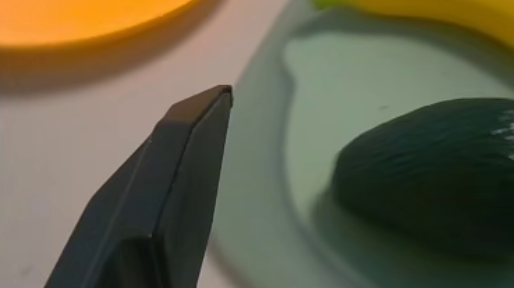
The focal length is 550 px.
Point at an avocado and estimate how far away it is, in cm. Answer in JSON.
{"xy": [452, 174], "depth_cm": 17.1}
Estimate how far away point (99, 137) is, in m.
0.240
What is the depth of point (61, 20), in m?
0.268
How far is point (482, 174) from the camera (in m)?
0.168
